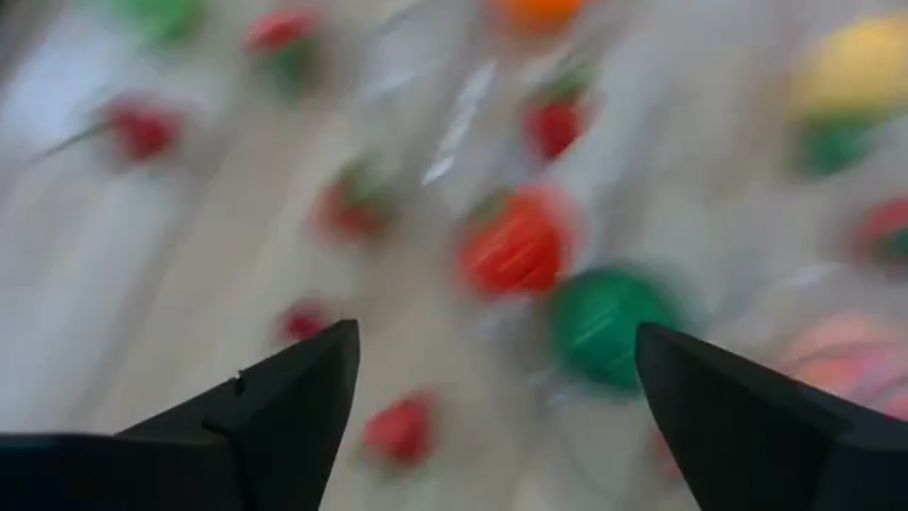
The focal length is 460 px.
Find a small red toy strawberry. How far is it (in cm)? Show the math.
Location: (399, 435)
Edge pixels: (365, 430), (433, 430)
Size in the image = 433 - 365 = 68 px
Actual size ≈ 3.2 cm
Depth = focal length * actual size / size in the image = 460 * 3.2 / 68 = 21.6 cm
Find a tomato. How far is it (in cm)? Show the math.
Location: (515, 242)
Edge pixels: (464, 242), (565, 242)
Size in the image = 565 - 464 = 101 px
Actual size ≈ 4.4 cm
Depth = focal length * actual size / size in the image = 460 * 4.4 / 101 = 20.0 cm
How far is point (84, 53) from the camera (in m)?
0.245
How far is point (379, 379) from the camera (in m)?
0.237
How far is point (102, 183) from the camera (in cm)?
24.0
